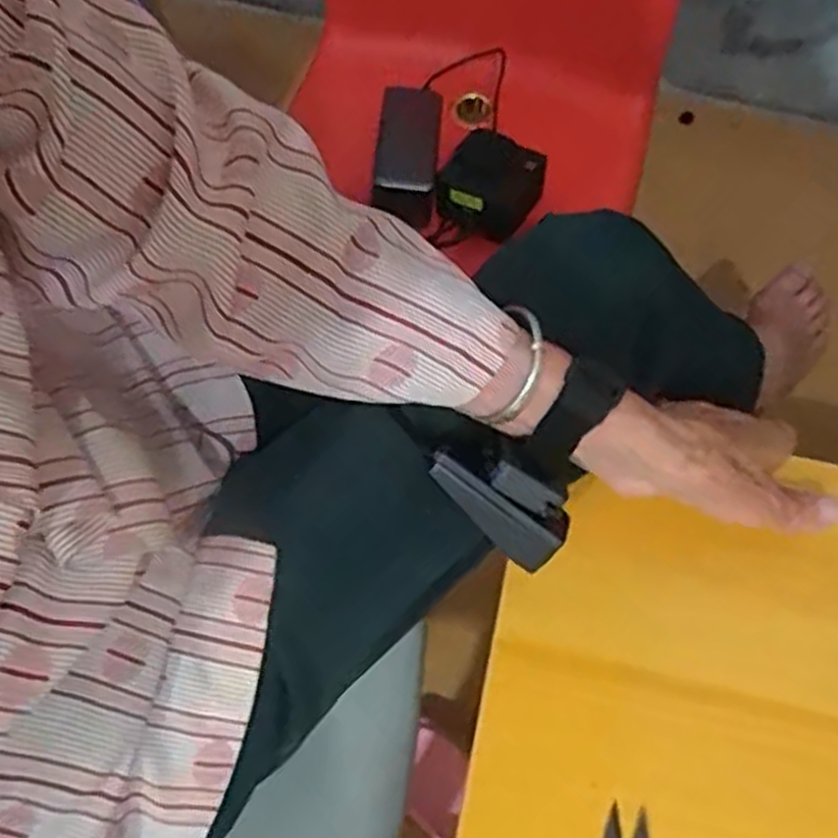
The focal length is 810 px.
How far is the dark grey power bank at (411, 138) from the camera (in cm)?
71.9
